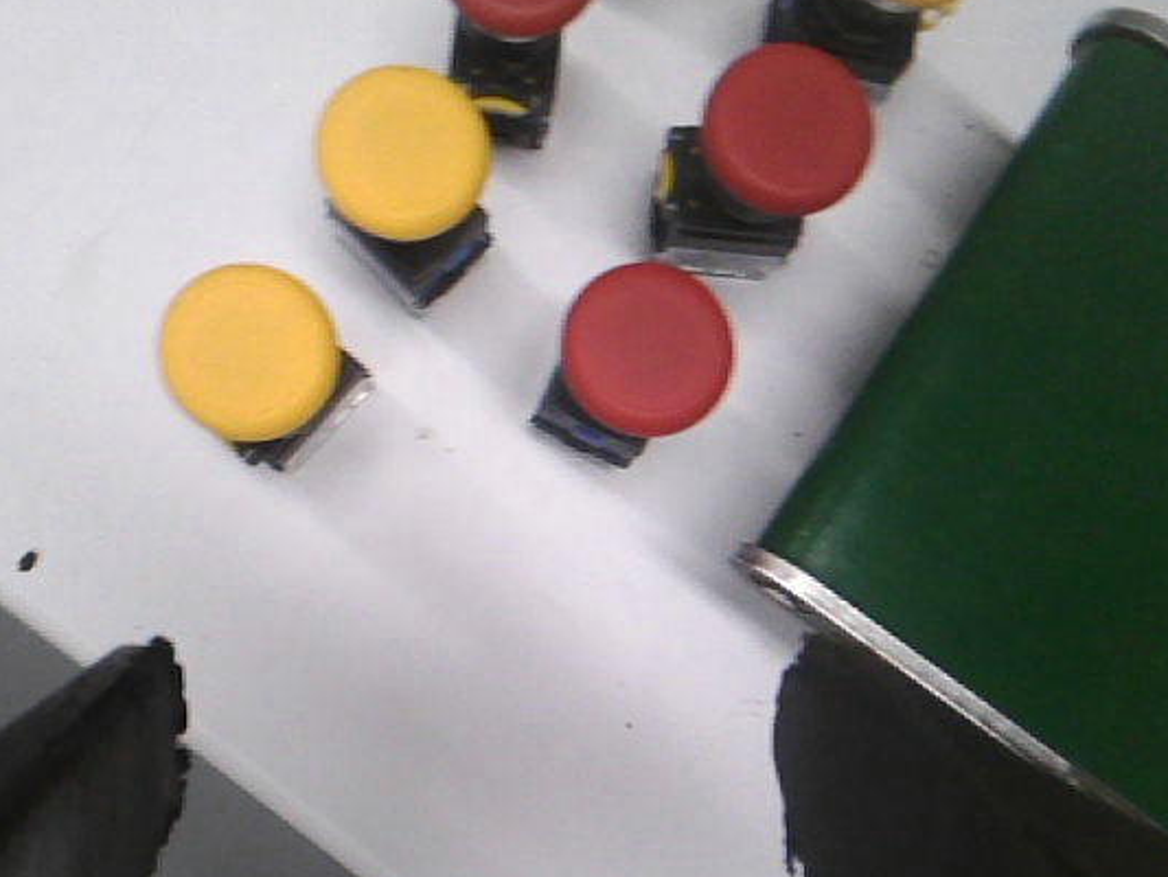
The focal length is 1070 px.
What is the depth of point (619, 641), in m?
0.301
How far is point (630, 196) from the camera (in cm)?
31.3
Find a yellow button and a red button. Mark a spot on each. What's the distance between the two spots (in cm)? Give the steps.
Yellow button: pixel (404, 137), depth ≈ 23.3 cm
Red button: pixel (647, 334), depth ≈ 23.2 cm
Offset across the image ≈ 6.8 cm
Depth offset = 23.3 − 23.2 = 0.1 cm
Distance = √(offset across the image² + depth offset²) = √(6.8² + 0.1²) = 6.8 cm
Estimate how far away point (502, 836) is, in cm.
29.5
